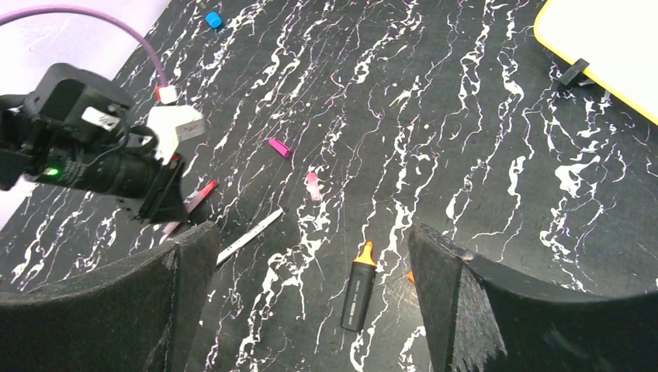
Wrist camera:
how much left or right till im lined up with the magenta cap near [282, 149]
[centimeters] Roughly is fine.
6 centimeters to the left
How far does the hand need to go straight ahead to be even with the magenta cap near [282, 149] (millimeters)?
282 millimeters
